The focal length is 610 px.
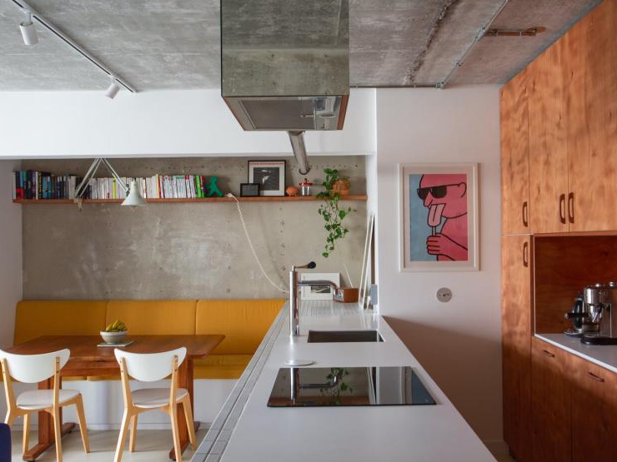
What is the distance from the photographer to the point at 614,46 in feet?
7.73

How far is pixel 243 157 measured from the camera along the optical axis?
5446 millimetres

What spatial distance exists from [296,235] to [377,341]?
8.30ft

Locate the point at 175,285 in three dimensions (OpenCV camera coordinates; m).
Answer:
(-1.20, 0.50, 5.54)

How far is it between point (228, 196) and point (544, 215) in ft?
9.65

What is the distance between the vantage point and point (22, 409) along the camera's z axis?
4.04 metres

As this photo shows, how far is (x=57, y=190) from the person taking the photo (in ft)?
17.8

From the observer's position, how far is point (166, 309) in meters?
5.40

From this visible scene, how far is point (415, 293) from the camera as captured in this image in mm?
4043

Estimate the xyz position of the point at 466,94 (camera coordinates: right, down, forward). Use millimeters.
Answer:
(1058, -914, 4045)

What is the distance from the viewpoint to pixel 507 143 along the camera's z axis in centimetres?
386

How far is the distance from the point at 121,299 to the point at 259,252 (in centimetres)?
133

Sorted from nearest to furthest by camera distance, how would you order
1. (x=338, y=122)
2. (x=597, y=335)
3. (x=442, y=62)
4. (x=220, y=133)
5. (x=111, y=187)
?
1. (x=338, y=122)
2. (x=597, y=335)
3. (x=442, y=62)
4. (x=220, y=133)
5. (x=111, y=187)

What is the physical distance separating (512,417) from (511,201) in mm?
1375

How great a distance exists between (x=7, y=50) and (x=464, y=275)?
3045 mm

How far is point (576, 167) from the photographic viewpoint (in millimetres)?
2738

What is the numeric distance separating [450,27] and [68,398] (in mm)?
3354

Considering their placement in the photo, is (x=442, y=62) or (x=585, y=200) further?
(x=442, y=62)

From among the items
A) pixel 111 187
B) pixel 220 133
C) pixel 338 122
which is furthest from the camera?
pixel 111 187

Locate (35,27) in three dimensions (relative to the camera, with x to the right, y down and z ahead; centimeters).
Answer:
(-129, -97, 294)

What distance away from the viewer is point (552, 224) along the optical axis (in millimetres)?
3039

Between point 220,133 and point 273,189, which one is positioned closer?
point 220,133
